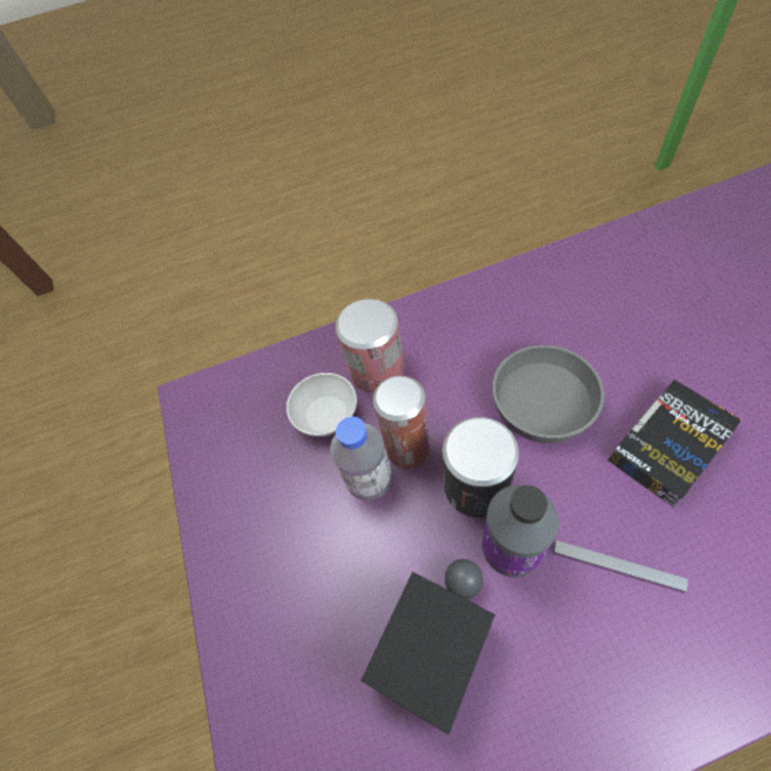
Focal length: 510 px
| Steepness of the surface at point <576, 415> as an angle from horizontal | 0 deg |
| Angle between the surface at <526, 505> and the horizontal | 0 deg |
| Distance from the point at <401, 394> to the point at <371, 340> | 9.7 cm |
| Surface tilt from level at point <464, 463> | 0 deg |
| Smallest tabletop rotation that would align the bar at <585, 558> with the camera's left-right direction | 19 deg |
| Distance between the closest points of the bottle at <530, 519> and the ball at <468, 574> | 1.4 cm |
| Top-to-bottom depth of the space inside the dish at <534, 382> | 2.7 cm |
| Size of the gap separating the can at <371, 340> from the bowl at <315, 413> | 0.9 cm |
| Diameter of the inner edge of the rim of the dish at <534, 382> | 12.3 cm |
